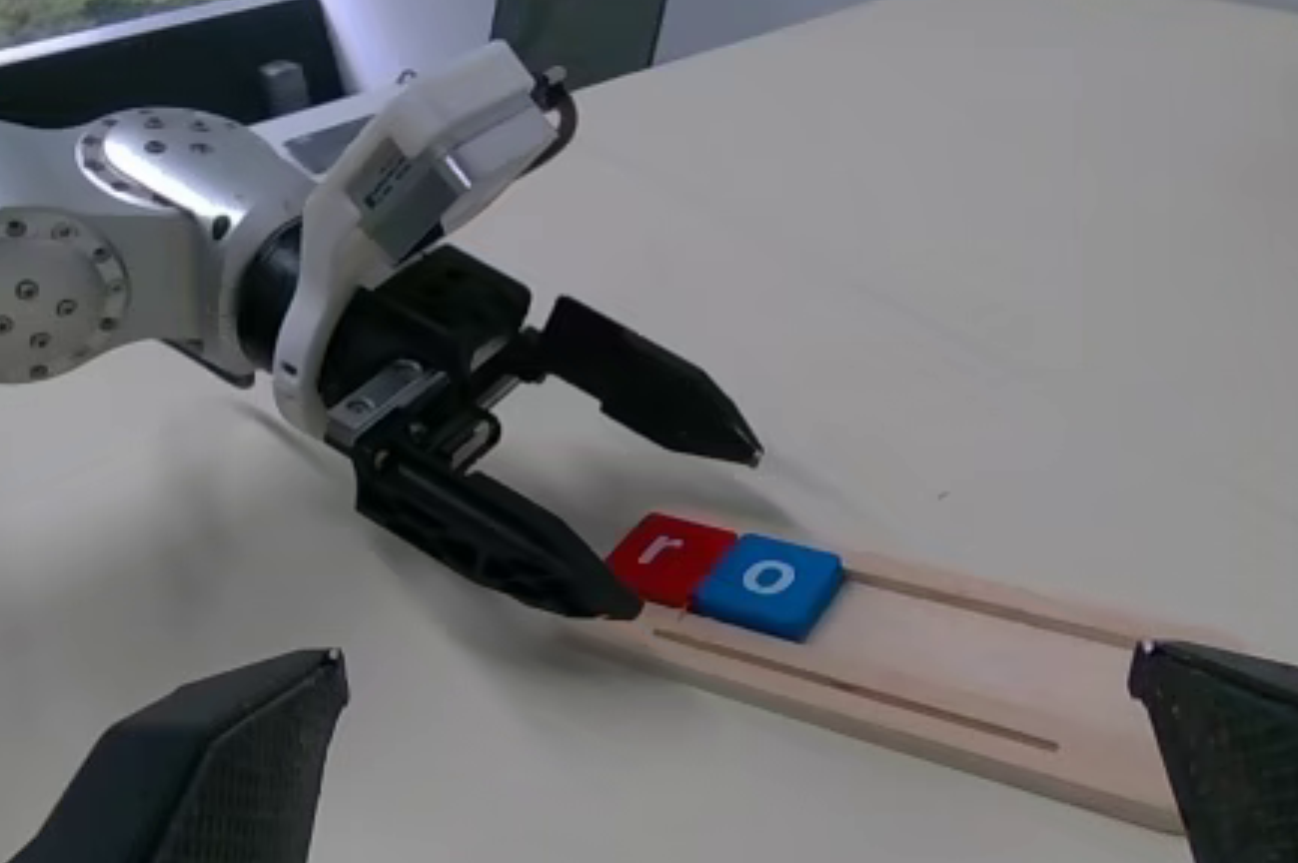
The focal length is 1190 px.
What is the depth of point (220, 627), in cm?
35.4
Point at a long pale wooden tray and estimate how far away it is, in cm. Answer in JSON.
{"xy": [948, 666], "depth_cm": 29.4}
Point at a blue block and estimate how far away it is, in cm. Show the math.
Location: (774, 588)
Edge pixels: (713, 570), (829, 602)
Span in pixels = √((829 − 713)² + (602 − 570)²) = 120 px
Real span ≈ 3.3 cm
Depth = focal length × real span / span in pixels = 1190 × 3.3 / 120 = 32.7 cm
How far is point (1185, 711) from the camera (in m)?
0.094
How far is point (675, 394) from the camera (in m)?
0.349
